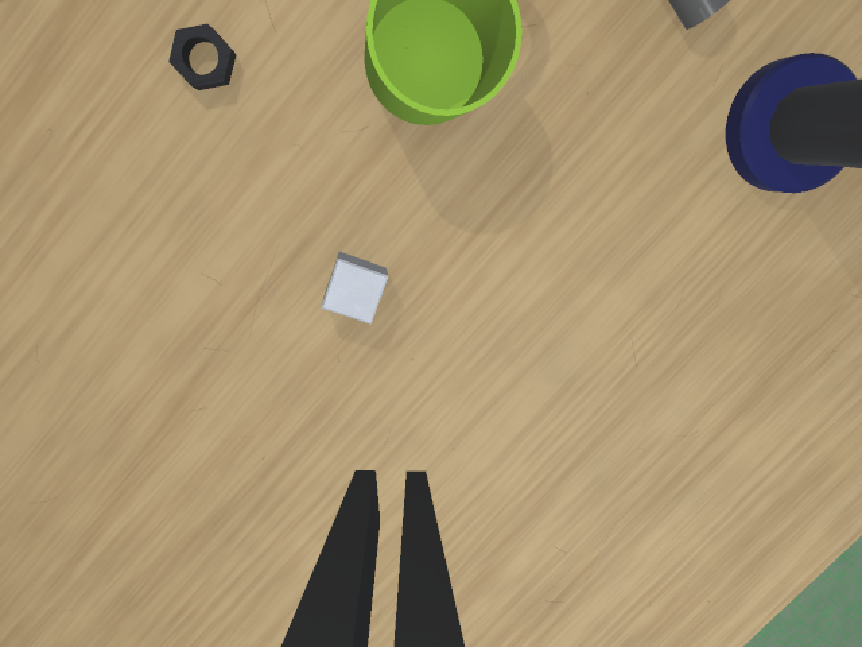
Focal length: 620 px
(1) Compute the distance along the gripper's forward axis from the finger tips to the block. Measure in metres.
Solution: 0.250m.
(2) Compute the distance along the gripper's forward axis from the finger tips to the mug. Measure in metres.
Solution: 0.336m.
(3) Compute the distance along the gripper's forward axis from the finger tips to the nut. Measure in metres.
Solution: 0.309m.
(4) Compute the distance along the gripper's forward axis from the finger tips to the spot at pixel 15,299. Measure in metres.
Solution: 0.250m.
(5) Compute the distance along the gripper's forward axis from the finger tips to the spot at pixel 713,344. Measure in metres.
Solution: 0.295m.
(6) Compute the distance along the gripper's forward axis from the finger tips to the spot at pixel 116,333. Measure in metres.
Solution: 0.248m.
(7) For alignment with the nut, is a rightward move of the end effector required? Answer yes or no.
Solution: No.
